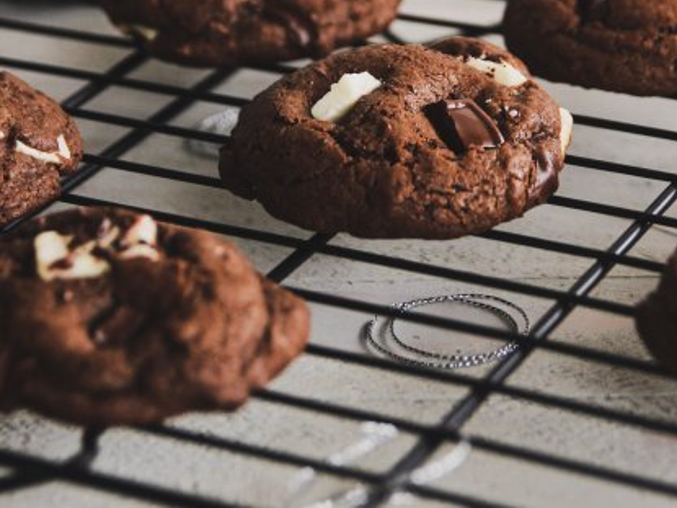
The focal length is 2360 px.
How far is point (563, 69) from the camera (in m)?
0.556
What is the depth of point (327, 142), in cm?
50.8
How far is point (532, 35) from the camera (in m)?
0.564
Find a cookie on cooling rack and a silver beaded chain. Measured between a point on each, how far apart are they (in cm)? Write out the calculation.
Cookie on cooling rack: at (402, 142), depth: about 50.5 cm
Silver beaded chain: at (444, 361), depth: about 49.9 cm
Gap across the image: about 4.7 cm
Depth gap = 50.5 - 49.9 = 0.6 cm
Straight-line distance = sqrt(gap across the image^2 + depth gap^2) = sqrt(4.7^2 + 0.6^2) = 4.7 cm
